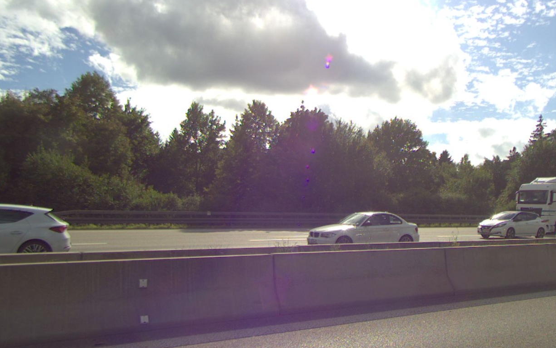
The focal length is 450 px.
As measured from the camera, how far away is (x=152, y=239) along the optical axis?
18.4 m

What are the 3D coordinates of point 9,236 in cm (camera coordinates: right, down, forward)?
(-605, 138, 1039)

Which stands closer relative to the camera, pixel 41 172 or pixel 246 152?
pixel 41 172

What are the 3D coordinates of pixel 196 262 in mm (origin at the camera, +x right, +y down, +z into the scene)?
(-1067, 1117, 5879)

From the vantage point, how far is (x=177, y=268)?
5.76m

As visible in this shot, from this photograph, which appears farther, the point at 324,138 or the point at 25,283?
the point at 324,138

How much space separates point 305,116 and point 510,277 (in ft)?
120

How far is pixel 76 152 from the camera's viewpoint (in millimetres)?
34617

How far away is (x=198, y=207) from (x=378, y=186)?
20325 millimetres

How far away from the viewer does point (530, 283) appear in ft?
28.5

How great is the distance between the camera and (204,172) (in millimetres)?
56590

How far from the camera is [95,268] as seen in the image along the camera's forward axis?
208 inches

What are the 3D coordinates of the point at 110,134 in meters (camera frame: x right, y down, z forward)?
(-14.00, -3.08, 38.71)

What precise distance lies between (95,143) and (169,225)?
12910mm

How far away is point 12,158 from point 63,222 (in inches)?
1157

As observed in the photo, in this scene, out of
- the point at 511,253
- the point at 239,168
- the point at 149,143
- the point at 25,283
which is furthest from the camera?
the point at 149,143

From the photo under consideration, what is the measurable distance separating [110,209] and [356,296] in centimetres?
2320

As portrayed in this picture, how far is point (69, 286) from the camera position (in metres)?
5.13

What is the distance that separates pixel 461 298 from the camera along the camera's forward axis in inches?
281

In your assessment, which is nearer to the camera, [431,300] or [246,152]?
[431,300]

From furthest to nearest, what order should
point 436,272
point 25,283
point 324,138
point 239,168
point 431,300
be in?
point 324,138 > point 239,168 > point 436,272 > point 431,300 > point 25,283

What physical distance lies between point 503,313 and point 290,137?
36.8 m

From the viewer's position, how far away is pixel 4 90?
3358 cm
